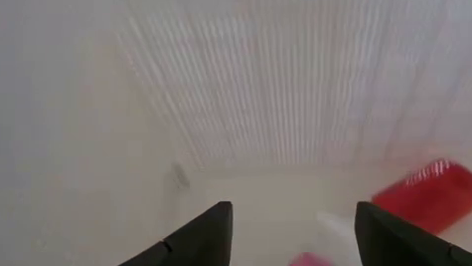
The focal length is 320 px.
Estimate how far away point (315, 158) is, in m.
0.27
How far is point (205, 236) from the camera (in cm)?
8.0
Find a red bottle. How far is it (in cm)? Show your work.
Location: (437, 194)
Opposite edges: (415, 172), (448, 227)
Apparent size = √((448 − 415)² + (227 − 172)²) = 64 px
Physical size ≈ 4.5 cm
Depth = focal length × physical size / apparent size = 320 × 4.5 / 64 = 22.5 cm
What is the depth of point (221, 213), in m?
0.10
